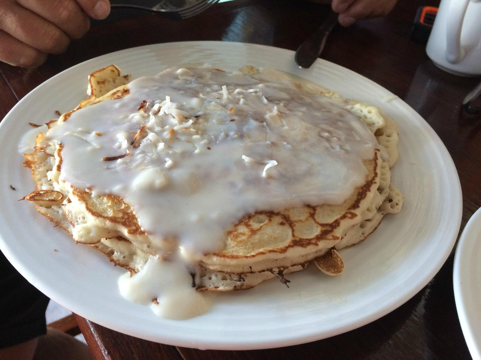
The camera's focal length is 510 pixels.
the white glaze sauce located at 212,157 real width: 6.7 inches
the stack of pancakes located at 240,241 distance from the butter knife located at 315,42: 9.3 inches
measured distance the white glaze sauce located at 212,157 to the orange and black object located at 423,23: 12.4 inches
the stack of pancakes located at 240,241 size along longest axis: 7.4 inches
the pancake located at 252,227 length estimate: 7.5 inches
